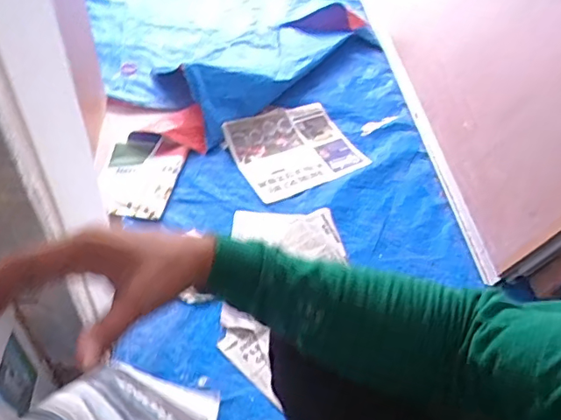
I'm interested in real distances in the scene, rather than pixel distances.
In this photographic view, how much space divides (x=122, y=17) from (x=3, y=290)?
5.231 ft

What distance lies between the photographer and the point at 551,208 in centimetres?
108.7

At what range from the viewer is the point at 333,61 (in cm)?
155.7

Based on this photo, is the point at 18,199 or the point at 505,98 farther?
the point at 505,98

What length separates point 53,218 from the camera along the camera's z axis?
0.61m

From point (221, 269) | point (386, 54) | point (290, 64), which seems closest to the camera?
point (221, 269)

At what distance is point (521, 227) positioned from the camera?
1130mm

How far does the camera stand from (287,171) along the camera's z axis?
1318 millimetres

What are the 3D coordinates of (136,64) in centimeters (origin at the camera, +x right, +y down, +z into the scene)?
(-44.6, -45.1, 159.9)

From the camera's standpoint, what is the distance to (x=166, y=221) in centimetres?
119.0

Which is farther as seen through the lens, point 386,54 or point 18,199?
point 386,54

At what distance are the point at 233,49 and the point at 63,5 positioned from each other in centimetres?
56.2

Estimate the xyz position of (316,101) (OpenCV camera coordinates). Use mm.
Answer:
(103, -310, 1488)

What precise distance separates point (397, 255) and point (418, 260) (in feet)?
0.15

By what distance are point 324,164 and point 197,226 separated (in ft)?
1.24

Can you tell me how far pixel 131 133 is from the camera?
53.30 inches

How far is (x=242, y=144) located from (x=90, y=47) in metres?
0.46

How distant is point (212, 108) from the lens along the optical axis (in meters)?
1.38

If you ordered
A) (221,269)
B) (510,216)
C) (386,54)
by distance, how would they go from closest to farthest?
(221,269), (510,216), (386,54)

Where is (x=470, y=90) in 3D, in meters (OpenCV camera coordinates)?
(0.452, -0.285, 1.262)

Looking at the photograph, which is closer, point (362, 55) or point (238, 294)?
point (238, 294)

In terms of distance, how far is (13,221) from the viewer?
571 millimetres

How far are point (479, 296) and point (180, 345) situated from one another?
0.66 meters
